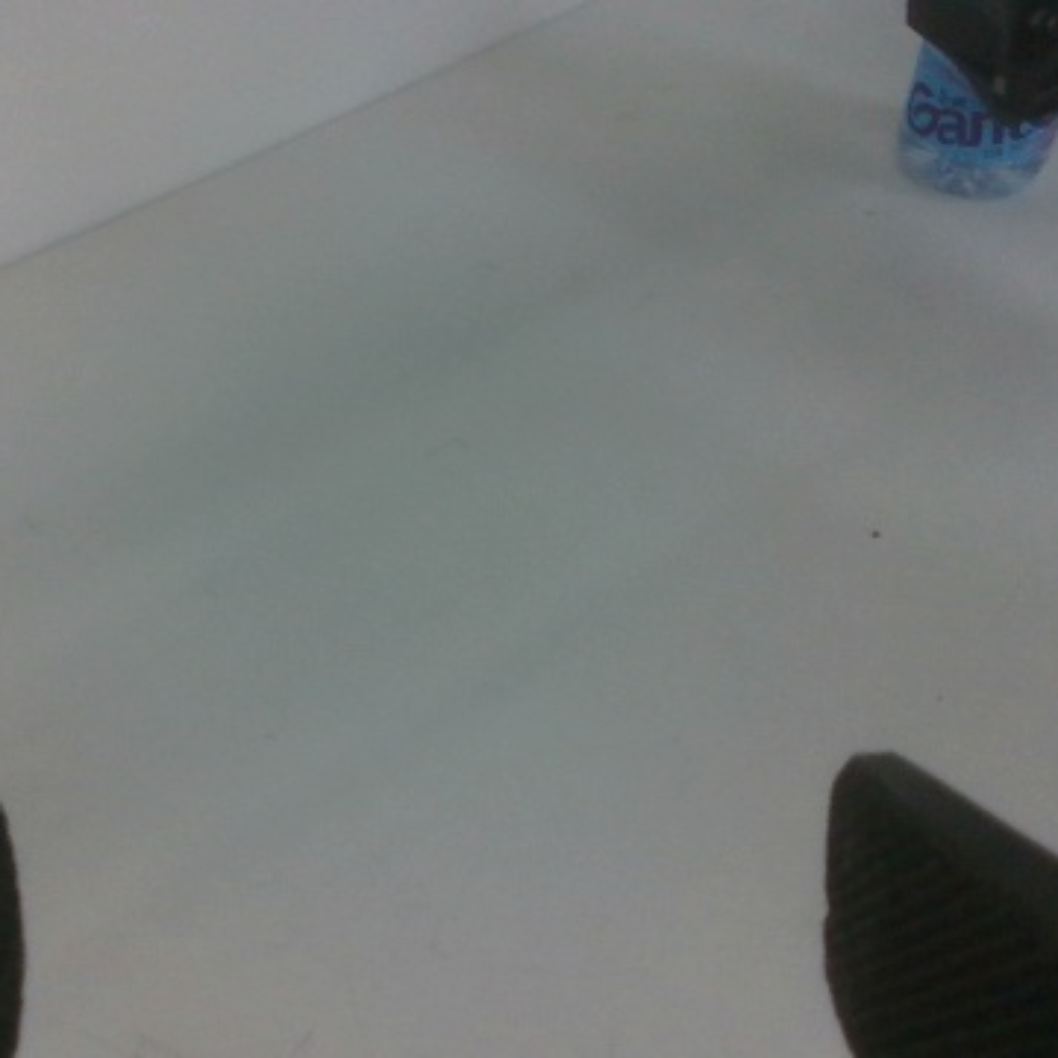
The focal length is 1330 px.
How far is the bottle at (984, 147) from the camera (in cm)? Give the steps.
Physical span ≈ 6.4 cm
Edge pixels: (903, 102), (1036, 177)
Span in the image = √((1036 − 903)² + (177 − 102)²) = 153 px
Depth = focal length × physical span / span in the image = 1330 × 6.4 / 153 = 55.6 cm
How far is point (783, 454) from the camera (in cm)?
50.2
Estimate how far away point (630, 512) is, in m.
0.49
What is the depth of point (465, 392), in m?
0.54
